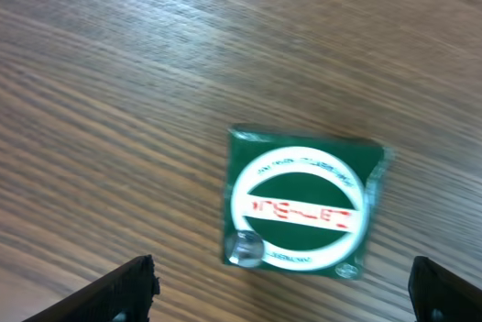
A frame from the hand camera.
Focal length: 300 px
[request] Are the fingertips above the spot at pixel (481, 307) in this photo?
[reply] yes
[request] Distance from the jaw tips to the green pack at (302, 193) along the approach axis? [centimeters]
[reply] ~4.4 cm
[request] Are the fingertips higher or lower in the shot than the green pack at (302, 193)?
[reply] lower
